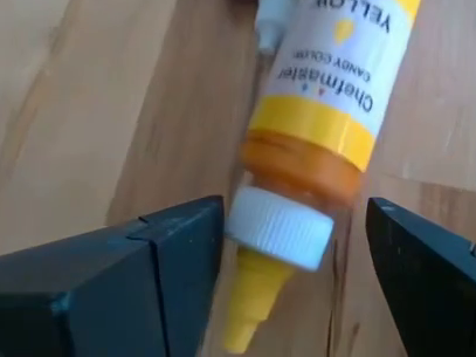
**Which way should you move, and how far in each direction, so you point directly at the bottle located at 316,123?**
right 2 mm, up 28 mm

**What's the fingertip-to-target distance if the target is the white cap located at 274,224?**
roughly 20 mm

